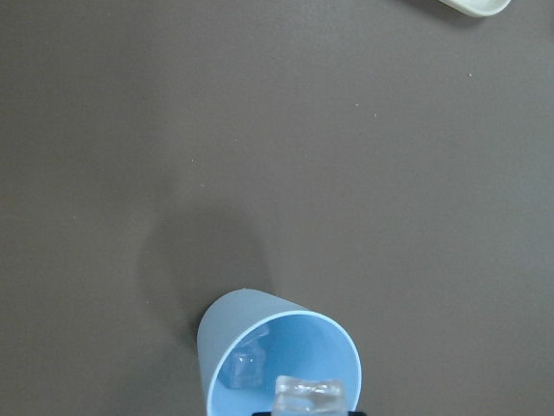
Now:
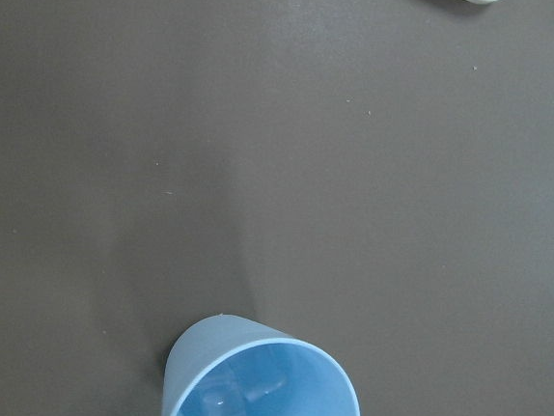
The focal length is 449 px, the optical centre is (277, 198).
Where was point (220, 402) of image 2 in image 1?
[242, 361]
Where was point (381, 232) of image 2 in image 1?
[381, 220]
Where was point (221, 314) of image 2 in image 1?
[244, 288]
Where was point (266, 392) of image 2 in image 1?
[282, 354]
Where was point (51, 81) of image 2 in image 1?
[103, 88]
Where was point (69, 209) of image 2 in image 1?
[119, 199]
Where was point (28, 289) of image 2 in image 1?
[85, 265]
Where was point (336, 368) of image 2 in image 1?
[344, 334]
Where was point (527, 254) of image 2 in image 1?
[508, 241]
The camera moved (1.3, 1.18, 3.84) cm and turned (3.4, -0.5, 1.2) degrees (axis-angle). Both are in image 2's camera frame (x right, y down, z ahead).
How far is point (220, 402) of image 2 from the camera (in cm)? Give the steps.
Match in image 1: (242, 361)
Lens distortion: small
With the camera's turn undone = (242, 361) rotated by (-3.4, 0.5, -1.2) degrees = (249, 392)
Parallax in x = 249 − 220 = 29 px
Pixels from centre = 249 − 277 = -28 px
Depth = (focal length × move right − pixels from centre × move ahead) ÷ parallax = (449 × 1.3 − (-28) × 3.84) ÷ 29 = (583.7 − (-107.52)) ÷ 29 = 691.22 ÷ 29 = 23.8 cm
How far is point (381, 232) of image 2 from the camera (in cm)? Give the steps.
Match in image 1: (381, 220)
Lens distortion: small
With the camera's turn undone = (381, 220) rotated by (-3.4, 0.5, -1.2) degrees = (386, 245)
Parallax in y = 245 − 232 = 13 px
Pixels from centre = 245 − 198 = 47 px
Depth = (focal length × move down − pixels from centre × move ahead) ÷ parallax = (449 × 1.18 − 47 × 3.84) ÷ 13 = (529.82 − 180.48) ÷ 13 = 349.34 ÷ 13 = 26.9 cm
